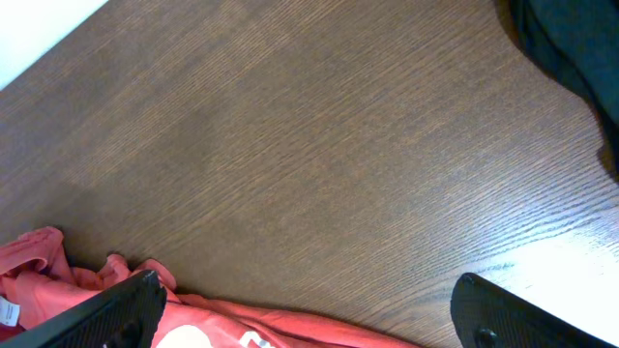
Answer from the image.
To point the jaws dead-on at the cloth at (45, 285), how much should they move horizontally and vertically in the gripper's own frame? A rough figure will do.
0.24m left / 0.14m down.
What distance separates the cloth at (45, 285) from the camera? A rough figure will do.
About 0.29m.
